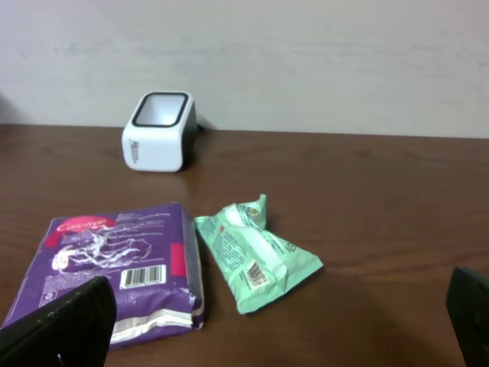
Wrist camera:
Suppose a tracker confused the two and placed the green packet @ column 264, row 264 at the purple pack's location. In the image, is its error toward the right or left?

left

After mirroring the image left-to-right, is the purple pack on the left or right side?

right

